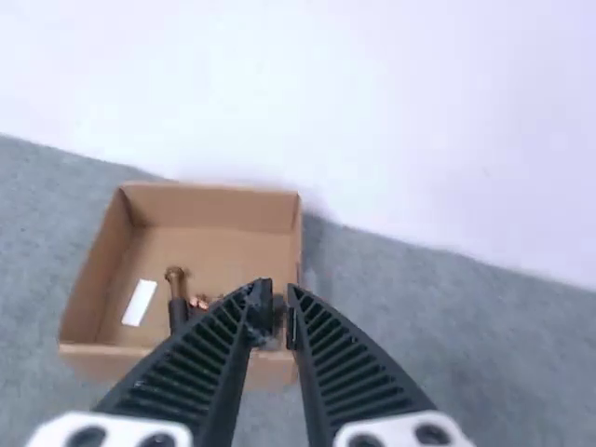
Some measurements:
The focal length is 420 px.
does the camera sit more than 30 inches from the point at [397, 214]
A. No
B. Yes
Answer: A
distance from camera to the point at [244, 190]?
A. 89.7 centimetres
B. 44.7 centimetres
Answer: B
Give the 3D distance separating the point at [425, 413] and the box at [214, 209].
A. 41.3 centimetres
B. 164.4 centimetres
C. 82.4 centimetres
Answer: A
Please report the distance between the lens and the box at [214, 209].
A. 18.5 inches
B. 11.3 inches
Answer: A
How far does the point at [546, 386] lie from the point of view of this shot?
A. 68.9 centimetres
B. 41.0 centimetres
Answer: B
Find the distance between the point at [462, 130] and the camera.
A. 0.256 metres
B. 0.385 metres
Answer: B
